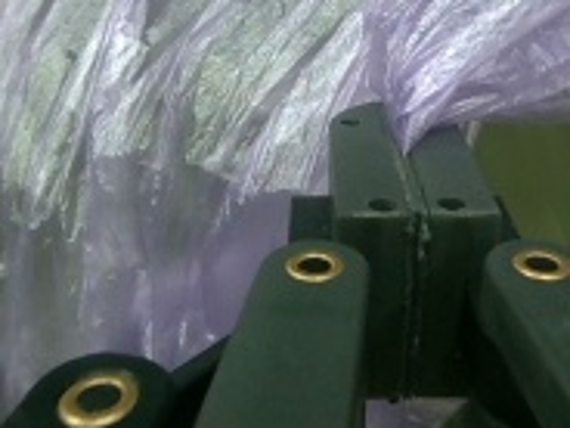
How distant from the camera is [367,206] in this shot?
0.084 metres

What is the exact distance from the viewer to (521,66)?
0.321 ft

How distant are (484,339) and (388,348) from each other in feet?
0.044

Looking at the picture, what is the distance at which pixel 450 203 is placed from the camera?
0.281 ft

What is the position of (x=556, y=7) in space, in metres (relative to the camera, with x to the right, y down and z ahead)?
(0.042, -0.032, 0.099)

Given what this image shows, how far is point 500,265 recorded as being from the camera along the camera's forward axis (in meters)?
0.075

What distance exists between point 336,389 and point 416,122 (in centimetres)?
5.1

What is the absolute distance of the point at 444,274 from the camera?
3.33 inches

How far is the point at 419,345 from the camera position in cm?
8.7

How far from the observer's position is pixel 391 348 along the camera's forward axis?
0.087m

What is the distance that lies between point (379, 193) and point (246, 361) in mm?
33

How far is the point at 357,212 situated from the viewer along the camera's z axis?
0.275 ft

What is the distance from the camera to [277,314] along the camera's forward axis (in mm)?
68

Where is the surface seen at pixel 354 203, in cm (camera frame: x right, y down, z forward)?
(0.9, -0.1, 8.5)

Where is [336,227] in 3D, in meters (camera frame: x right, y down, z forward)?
(0.007, 0.002, 0.085)
